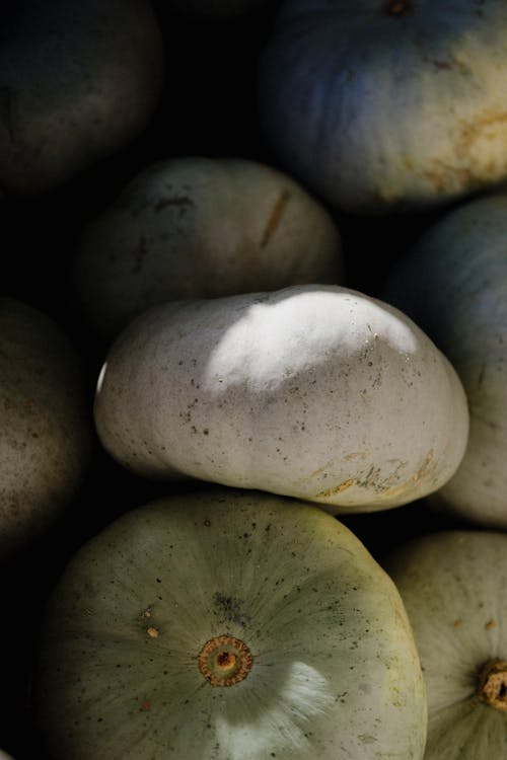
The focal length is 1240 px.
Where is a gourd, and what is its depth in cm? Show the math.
Position in the image: (286, 397)
Edge pixels: (97, 382), (465, 415)
Size in the image = √((465 − 97)² + (415 − 382)²) = 369 px
Real size ≈ 24.3 cm
Depth = focal length × real size ÷ size in the image = 1240 × 24.3 ÷ 369 = 81.7 cm
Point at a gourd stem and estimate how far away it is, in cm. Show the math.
Position in the image: (224, 661)
Edge pixels: (198, 664), (251, 657)
Size in the image = √((251 − 198)² + (664 − 657)²) = 53 px
Real size ≈ 3.5 cm
Depth = focal length × real size ÷ size in the image = 1240 × 3.5 ÷ 53 = 81.9 cm
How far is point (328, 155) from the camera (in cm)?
106.0
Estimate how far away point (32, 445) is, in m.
0.880
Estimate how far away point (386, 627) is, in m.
0.815
